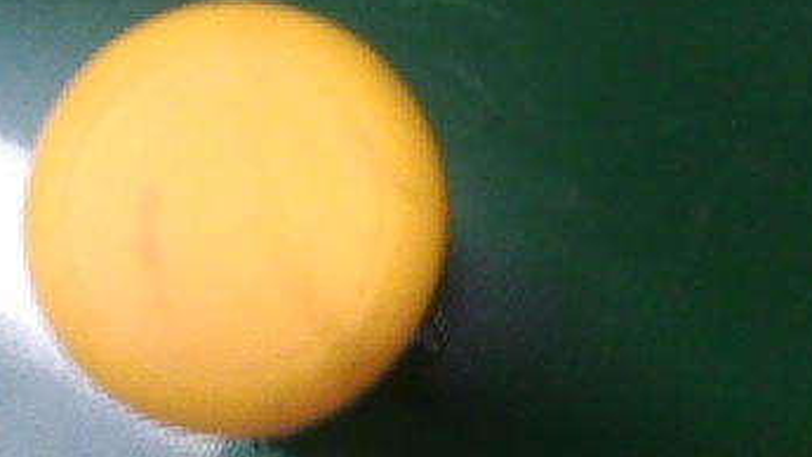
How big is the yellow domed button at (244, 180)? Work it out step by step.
Physical size ~ 4.1 cm
Edge pixels: (195, 430), (280, 5)
Size in pixels = sqrt((280 - 195)**2 + (430 - 5)**2) = 433 px
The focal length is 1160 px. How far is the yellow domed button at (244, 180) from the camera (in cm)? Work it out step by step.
Depth = focal length * physical size / size in pixels = 1160 * 4.1 / 433 = 11.0 cm
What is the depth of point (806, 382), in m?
0.164
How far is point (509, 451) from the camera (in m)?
0.167
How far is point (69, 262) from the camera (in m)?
0.107
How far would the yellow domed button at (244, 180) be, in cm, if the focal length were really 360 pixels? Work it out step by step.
Depth = focal length * physical size / size in pixels = 360 * 4.1 / 433 = 3.4 cm
